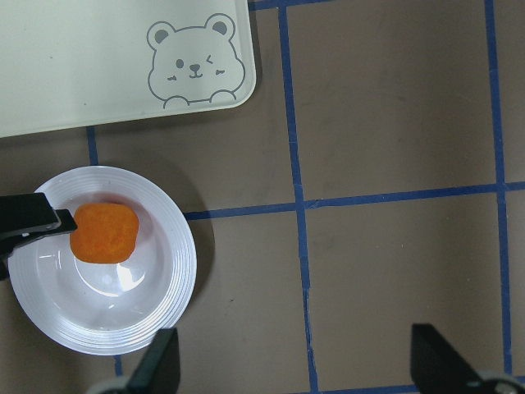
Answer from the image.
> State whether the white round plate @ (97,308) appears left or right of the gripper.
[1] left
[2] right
1
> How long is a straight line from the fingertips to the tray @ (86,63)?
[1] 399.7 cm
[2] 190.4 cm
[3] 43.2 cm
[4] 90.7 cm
3
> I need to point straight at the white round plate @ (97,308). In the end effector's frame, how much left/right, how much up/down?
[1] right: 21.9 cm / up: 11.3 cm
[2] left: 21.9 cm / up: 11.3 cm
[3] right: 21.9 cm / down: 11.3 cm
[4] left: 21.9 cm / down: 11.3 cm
4
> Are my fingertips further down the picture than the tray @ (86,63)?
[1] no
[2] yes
2
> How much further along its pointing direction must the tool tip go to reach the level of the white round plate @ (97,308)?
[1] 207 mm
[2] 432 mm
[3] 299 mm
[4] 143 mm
3
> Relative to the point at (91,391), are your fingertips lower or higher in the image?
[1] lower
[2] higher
2
